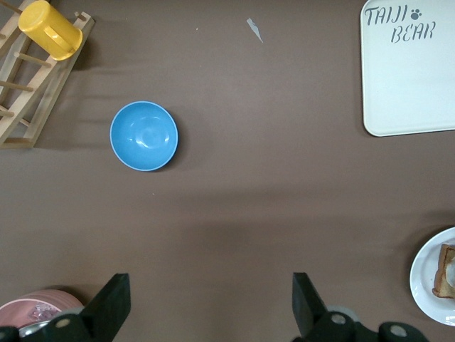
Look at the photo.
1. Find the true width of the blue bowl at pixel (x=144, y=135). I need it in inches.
5.2 inches.
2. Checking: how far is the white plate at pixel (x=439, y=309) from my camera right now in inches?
22.7 inches.
